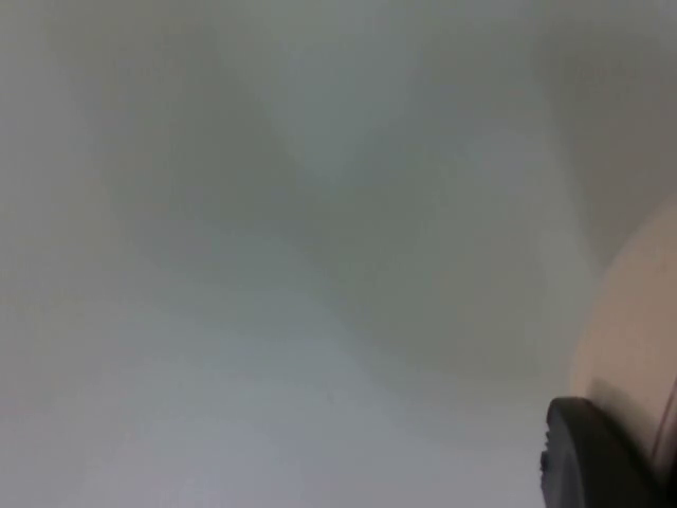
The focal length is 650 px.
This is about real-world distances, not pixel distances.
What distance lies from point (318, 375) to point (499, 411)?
0.07 m

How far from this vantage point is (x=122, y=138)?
8.78 inches

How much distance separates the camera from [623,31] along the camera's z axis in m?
0.21

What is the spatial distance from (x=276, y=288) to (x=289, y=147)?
49 millimetres

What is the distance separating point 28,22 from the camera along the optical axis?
0.22m

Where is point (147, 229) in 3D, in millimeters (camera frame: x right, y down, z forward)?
(-68, -13, 228)

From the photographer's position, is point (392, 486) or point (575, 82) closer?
point (575, 82)

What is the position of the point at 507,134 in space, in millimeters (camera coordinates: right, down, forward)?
(56, -44, 220)

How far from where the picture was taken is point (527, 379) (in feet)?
0.77

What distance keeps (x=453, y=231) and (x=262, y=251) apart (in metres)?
0.07

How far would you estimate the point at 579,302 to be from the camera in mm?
229

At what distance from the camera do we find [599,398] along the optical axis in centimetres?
11.7

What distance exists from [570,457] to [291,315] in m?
0.14

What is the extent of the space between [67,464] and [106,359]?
0.04 metres

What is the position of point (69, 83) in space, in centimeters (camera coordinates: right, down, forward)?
(-9.2, -6.1, 22.1)

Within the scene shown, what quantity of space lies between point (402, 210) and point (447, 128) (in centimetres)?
3.1

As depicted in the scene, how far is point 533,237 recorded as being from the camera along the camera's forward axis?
0.740 feet

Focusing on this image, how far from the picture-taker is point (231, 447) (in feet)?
0.79

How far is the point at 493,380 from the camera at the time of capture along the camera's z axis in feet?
0.77
